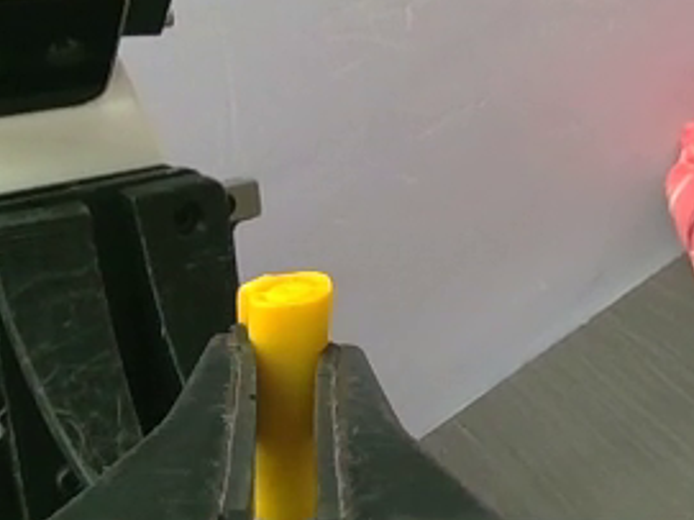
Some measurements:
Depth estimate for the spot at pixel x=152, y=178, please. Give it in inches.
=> 8.8in
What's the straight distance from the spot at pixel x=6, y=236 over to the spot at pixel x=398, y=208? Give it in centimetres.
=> 57.0cm
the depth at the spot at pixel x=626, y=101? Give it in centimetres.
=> 78.7cm
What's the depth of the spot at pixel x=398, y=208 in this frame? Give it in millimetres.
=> 760mm
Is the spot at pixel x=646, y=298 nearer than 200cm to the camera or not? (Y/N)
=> Y
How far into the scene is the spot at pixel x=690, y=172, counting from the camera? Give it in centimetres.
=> 76.6cm
